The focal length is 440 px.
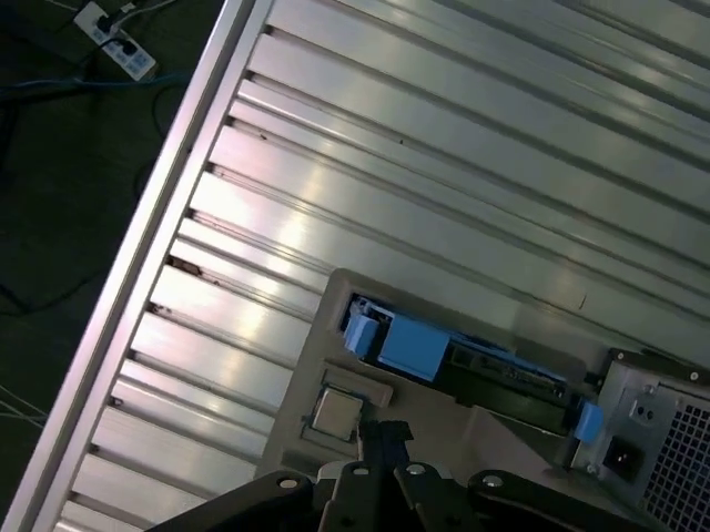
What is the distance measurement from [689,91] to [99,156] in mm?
1245

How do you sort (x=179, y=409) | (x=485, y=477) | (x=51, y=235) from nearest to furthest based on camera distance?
(x=485, y=477) → (x=179, y=409) → (x=51, y=235)

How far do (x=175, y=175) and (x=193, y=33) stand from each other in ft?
3.41

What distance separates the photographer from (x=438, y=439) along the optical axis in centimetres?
34.2

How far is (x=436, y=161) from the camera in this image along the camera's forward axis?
0.35 metres

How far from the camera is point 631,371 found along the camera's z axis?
33.8cm

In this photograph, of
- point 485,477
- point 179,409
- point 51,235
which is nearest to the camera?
point 485,477

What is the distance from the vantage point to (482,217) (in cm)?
35.4

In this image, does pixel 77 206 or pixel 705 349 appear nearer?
pixel 705 349

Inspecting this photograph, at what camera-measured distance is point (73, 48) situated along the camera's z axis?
1.13 m

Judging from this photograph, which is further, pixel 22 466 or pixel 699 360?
pixel 22 466

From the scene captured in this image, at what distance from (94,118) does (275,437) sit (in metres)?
1.15

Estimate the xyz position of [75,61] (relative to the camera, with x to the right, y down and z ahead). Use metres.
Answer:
(-0.716, -0.543, 1.127)

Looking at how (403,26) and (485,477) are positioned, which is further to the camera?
(403,26)

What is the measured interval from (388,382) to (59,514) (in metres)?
0.28

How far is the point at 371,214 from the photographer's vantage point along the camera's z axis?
35.1 cm

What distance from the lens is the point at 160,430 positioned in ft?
1.12

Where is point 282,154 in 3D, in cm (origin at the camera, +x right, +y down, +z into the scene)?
(-5.6, -9.3, 35.0)

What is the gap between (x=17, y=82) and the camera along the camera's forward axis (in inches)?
43.80

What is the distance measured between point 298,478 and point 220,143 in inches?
11.70

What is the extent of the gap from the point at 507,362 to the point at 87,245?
122.8cm

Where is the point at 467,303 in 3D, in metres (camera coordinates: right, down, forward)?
(0.092, 0.026, 0.352)

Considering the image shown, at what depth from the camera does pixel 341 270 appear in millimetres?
343
